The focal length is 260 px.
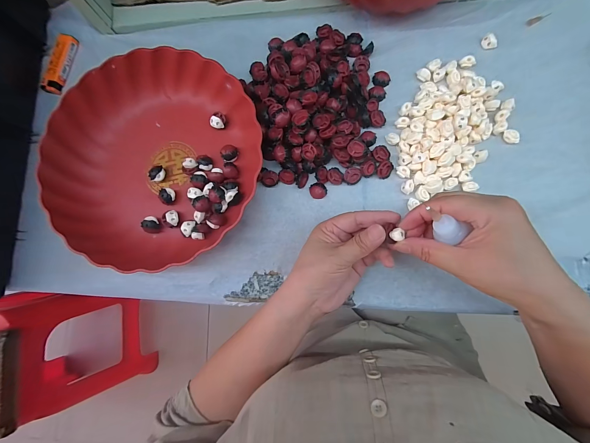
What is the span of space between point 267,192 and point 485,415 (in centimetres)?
27.3

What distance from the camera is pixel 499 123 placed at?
0.295 meters

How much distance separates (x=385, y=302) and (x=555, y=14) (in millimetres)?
390

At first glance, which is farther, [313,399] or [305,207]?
[305,207]

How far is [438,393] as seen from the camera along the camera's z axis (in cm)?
20.7

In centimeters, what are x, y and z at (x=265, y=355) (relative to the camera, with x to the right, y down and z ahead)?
(-3.0, 13.7, 26.9)

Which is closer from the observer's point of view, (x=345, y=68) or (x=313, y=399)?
(x=313, y=399)

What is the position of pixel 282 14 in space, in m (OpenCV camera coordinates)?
(-0.017, -0.264, 0.335)

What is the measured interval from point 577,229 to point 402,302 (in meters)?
0.195

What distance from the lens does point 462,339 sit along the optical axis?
1.261 feet

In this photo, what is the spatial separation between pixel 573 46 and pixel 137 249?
54.7 centimetres

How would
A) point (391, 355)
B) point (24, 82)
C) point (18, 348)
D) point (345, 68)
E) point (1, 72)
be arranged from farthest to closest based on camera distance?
point (18, 348), point (24, 82), point (1, 72), point (345, 68), point (391, 355)

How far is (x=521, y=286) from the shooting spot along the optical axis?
181 millimetres

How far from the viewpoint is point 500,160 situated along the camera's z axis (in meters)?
0.298

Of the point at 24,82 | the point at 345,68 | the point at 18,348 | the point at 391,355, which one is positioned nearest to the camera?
the point at 391,355

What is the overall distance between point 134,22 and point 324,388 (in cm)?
50.4

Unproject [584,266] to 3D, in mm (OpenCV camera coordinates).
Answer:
(302, 47, 276)

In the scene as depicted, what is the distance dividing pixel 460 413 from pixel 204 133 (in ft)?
1.210

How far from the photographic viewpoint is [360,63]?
0.317 meters

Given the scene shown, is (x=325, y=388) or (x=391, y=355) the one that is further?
(x=391, y=355)

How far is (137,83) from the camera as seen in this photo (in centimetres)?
32.0

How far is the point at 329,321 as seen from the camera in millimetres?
416

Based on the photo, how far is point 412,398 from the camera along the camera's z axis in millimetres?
205
